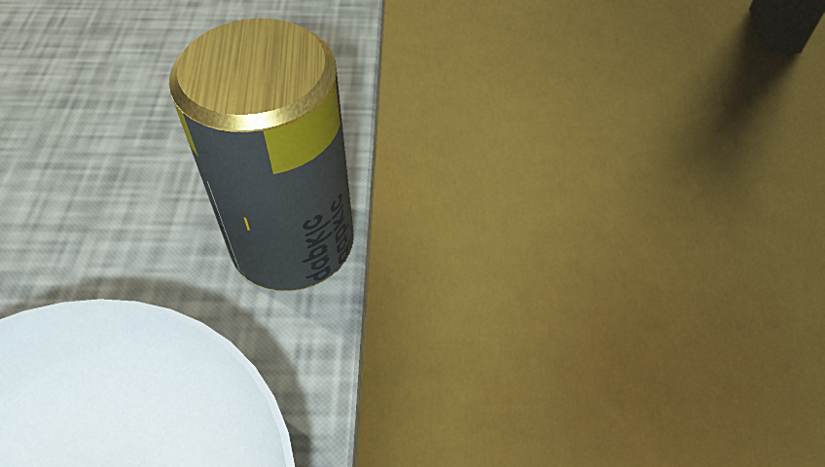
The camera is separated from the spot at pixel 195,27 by 0.477m.
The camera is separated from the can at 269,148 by 0.262m.
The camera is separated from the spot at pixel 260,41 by 0.278m.
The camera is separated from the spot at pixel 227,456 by 0.285m.
